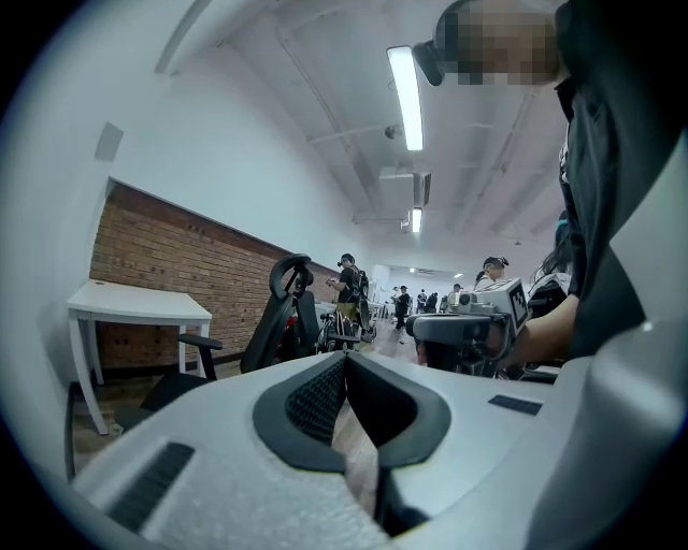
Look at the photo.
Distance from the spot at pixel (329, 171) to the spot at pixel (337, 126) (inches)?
~36.0 inches
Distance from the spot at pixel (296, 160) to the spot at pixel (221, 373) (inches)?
~109.5 inches
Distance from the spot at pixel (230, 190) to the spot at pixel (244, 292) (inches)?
~43.9 inches
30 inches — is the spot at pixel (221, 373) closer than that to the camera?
Nope
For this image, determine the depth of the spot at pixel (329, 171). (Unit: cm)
~269.8 centimeters
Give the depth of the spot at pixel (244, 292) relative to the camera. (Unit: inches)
~67.2 inches
